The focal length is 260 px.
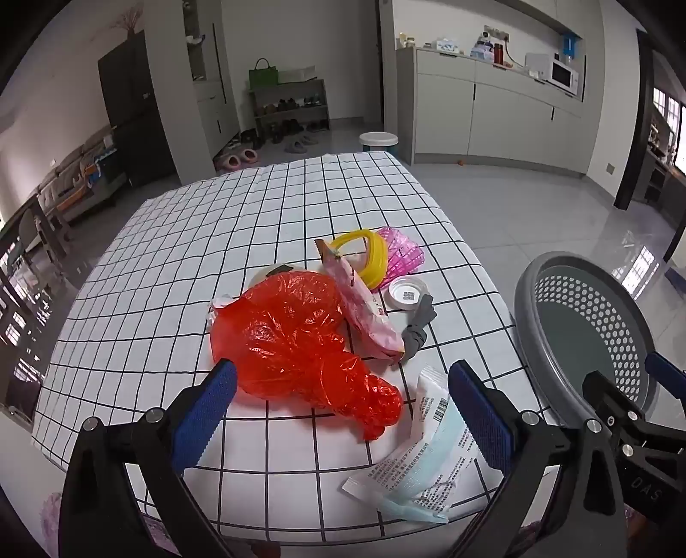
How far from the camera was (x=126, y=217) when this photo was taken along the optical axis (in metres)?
1.655

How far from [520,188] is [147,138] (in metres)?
3.320

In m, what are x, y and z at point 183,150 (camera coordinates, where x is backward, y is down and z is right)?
(-1.590, -1.087, -1.266)

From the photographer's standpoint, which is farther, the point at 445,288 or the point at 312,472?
the point at 445,288

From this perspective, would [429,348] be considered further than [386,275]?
No

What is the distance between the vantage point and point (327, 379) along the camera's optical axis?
16.4 centimetres

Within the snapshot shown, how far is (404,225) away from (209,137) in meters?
2.062

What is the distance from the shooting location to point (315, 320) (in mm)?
181

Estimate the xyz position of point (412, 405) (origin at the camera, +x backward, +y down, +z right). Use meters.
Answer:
(-0.191, 0.095, 0.055)

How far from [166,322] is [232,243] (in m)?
0.151

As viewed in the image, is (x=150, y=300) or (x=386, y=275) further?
(x=150, y=300)

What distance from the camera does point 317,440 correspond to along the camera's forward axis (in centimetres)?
17.6

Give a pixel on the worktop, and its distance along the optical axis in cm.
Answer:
[266, 202], 44.0 cm

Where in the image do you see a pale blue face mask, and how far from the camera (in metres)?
(433, 464), 0.128 metres

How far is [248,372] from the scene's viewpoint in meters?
0.165

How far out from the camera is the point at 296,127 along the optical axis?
2437 millimetres

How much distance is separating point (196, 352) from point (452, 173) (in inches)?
68.99

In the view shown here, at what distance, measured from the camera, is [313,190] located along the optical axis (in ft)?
1.495

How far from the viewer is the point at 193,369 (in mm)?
223
